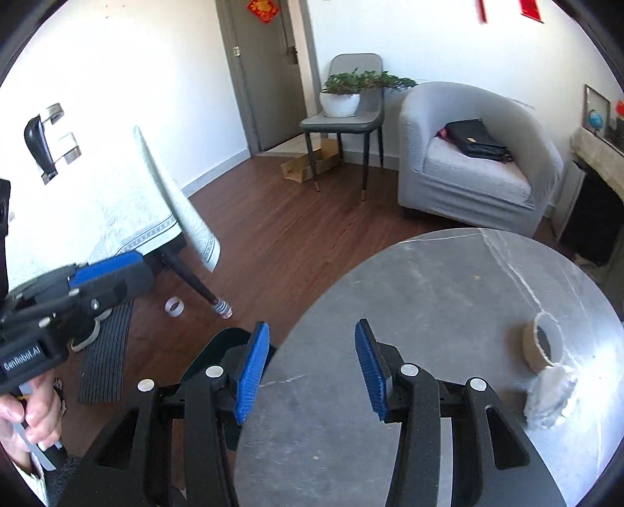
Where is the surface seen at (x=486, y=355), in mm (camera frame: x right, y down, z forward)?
(144, 76, 147)

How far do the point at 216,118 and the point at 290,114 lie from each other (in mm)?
884

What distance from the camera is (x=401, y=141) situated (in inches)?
30.71

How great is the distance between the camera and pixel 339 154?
5.064 ft

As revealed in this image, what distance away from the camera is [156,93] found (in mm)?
1103

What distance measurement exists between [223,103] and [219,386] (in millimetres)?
2209

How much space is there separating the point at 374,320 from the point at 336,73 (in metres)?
1.516

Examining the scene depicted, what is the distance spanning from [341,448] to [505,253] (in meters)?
0.266

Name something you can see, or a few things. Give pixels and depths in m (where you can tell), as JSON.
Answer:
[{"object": "round grey table", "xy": [448, 296], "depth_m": 0.194}, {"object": "cardboard tape roll", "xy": [541, 344]}, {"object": "crumpled white wad", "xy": [550, 395]}]

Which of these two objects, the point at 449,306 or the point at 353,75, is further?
the point at 353,75

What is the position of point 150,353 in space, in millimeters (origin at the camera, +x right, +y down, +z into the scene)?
(-640, 361, 747)

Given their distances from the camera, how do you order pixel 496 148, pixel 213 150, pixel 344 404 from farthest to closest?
pixel 213 150 → pixel 496 148 → pixel 344 404

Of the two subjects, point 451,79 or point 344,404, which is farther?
point 451,79

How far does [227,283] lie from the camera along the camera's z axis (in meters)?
0.957

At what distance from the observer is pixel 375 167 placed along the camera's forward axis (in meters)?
1.517

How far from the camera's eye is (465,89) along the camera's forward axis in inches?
31.58

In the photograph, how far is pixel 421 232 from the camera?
100.6 cm

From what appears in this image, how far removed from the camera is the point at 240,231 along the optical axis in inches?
47.82
